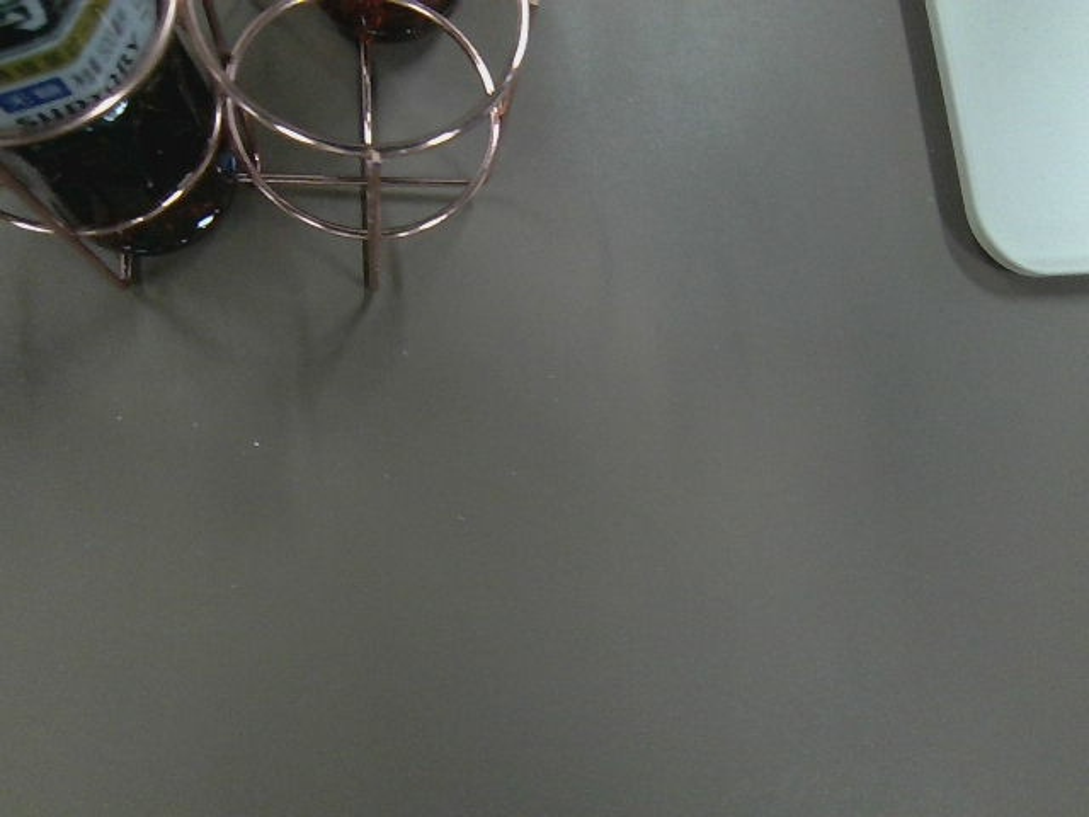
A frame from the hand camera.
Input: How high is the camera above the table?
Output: 0.309 metres.
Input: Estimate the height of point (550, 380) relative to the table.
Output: 0.000 metres.
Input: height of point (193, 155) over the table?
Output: 0.064 metres.
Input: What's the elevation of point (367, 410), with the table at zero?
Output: 0.000 metres.
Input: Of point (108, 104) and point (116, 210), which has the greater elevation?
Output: Point (108, 104).
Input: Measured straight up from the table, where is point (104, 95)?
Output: 0.119 metres.
